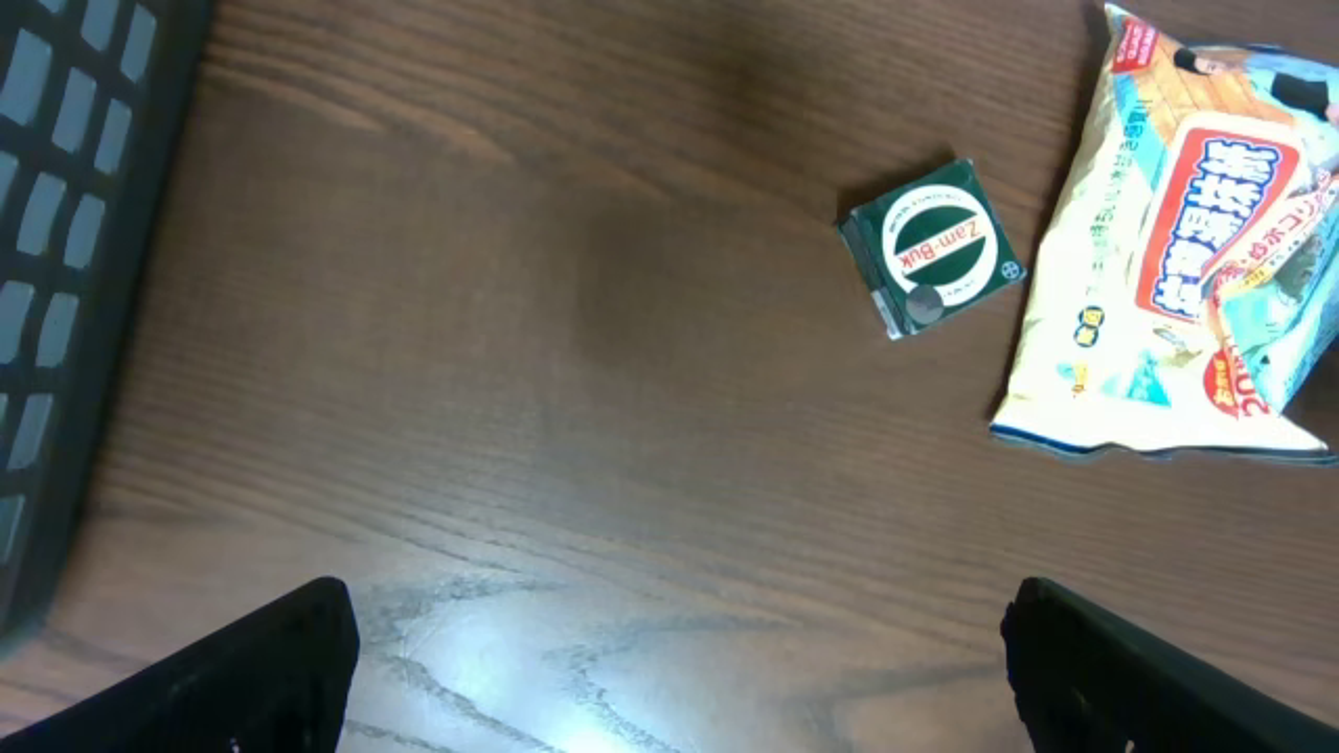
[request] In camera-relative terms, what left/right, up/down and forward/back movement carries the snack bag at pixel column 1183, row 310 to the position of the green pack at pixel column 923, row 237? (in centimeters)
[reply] left: 11.2 centimetres, then up: 3.3 centimetres, then forward: 0.9 centimetres
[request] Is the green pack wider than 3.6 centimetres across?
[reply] yes
